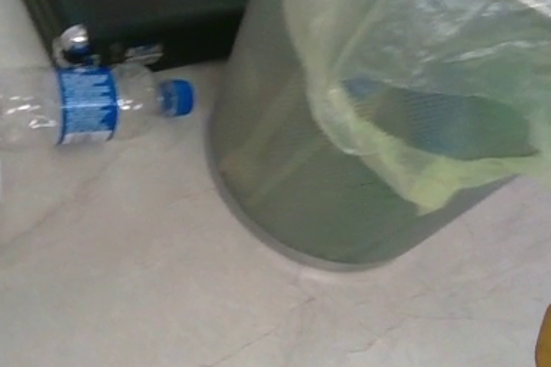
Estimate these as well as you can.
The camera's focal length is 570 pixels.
To drag the bin seen at 373,193 toward the centre of the photo, which way should it be pulled, left or right?

left

Dragging the blue-capped bottle seen at 92,104 to the left in the image: away from the centre or toward the centre?

away from the centre

